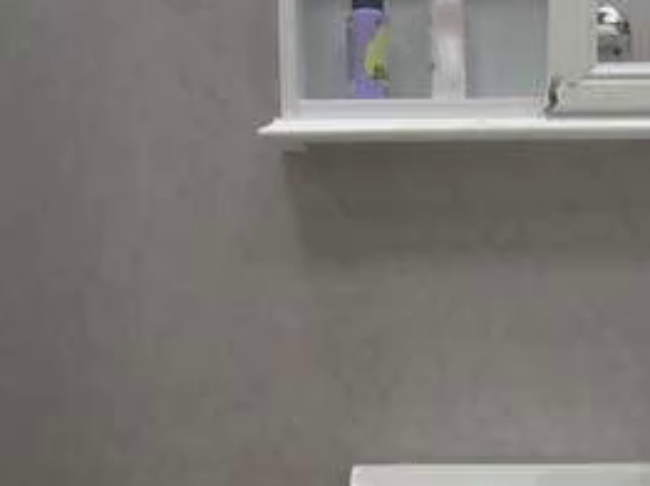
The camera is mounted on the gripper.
The white bottle at (445, 26) appears at a camera distance of 101.8cm.
The purple-tinted bottle at (365, 43) has a depth from the camera of 101.4cm.
Seen from the camera, the point at (184, 177) lies at a depth of 111.5cm.
